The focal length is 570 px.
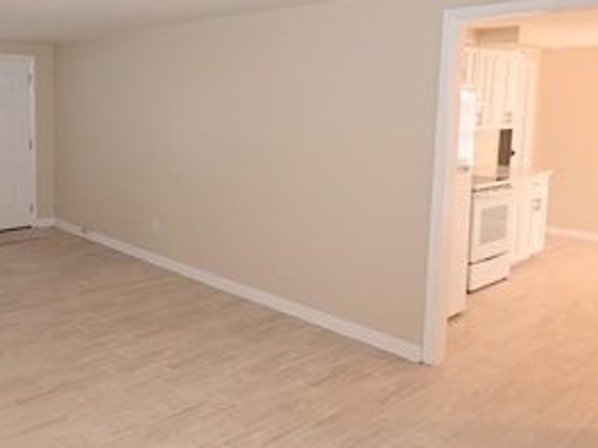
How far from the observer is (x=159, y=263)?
5.52 m

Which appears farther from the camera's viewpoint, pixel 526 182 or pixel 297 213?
pixel 526 182

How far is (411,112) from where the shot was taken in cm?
384

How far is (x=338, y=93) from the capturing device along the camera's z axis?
410 cm

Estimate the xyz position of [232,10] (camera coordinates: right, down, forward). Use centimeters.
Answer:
(-52, -165, 428)

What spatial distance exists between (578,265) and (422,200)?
340 cm

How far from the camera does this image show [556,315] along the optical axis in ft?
16.9

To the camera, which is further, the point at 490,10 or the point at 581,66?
the point at 581,66

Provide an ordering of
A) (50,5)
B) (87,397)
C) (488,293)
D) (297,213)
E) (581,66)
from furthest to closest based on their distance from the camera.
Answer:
(581,66) → (488,293) → (297,213) → (50,5) → (87,397)

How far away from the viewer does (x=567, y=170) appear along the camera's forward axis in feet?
25.9

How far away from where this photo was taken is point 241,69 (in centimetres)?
458

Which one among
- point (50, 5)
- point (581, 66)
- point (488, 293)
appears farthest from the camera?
point (581, 66)

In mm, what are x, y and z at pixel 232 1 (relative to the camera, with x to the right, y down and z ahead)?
(-467, -1557, 3862)

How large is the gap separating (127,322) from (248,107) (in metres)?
1.93

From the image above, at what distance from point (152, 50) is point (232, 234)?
6.42ft

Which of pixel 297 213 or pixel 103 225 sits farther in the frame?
pixel 103 225

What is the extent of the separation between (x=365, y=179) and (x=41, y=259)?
3.26 meters

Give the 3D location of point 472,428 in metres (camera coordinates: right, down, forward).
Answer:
(0.77, 0.99, 3.33)

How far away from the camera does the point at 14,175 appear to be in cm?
620

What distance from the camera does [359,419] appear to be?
325 centimetres

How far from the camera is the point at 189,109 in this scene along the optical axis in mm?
5021

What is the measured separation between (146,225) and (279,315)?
185 cm

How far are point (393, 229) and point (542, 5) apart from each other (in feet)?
4.97
